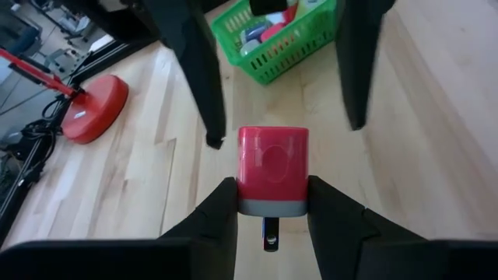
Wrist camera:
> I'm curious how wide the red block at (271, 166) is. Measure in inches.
Probably around 1.0 inches.
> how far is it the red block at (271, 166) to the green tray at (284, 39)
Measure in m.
I'd say 0.210 meters.
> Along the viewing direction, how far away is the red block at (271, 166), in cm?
It's 9.0 centimeters away.
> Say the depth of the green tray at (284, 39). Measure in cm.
Looks like 26.2 centimeters.
